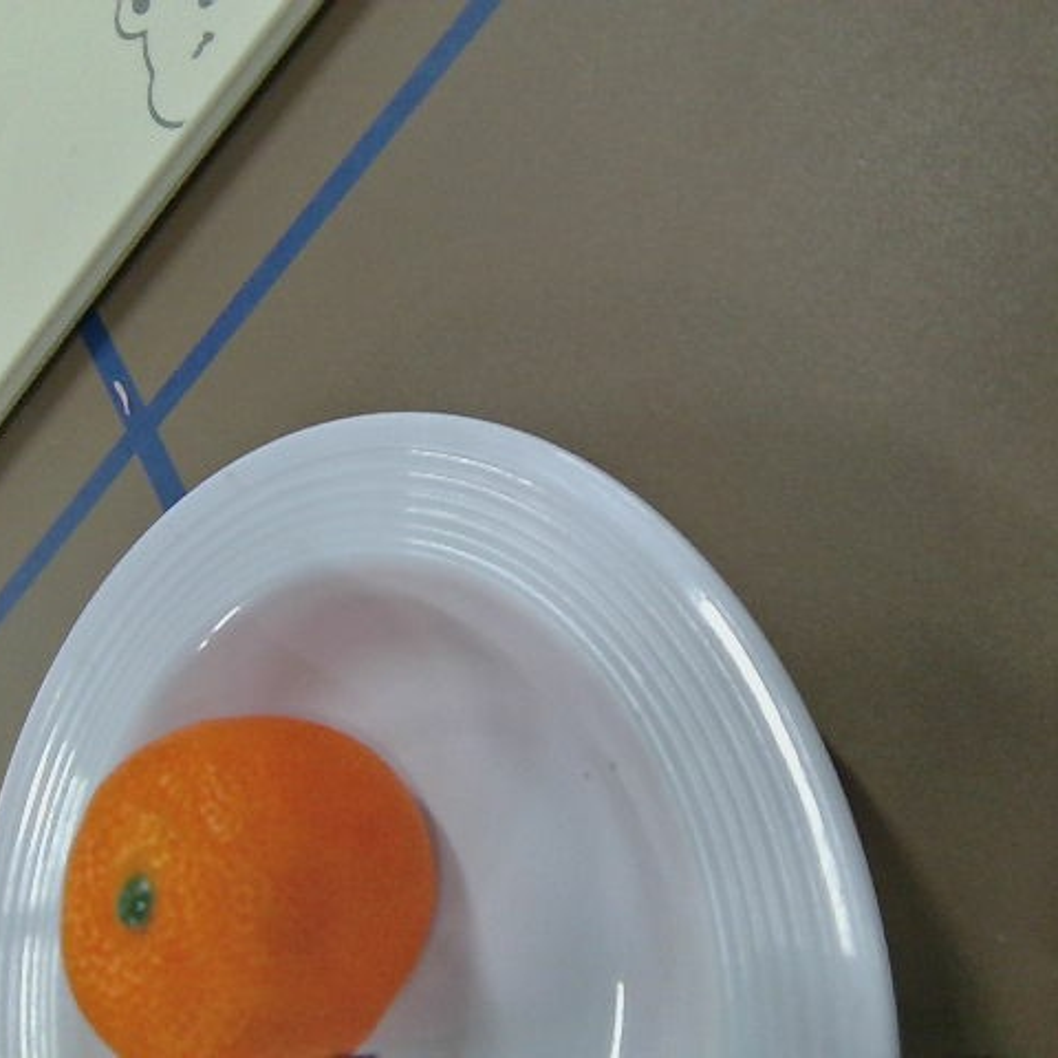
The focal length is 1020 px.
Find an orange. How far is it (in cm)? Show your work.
Location: (250, 893)
Edge pixels: (67, 887), (435, 887)
Size in pixels = 435 − 67 = 368 px
True size ≈ 7.0 cm
Depth = focal length × true size / size in pixels = 1020 × 7.0 / 368 = 19.4 cm
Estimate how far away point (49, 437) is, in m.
0.34
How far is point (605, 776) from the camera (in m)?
0.19
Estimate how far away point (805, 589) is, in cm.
19.5
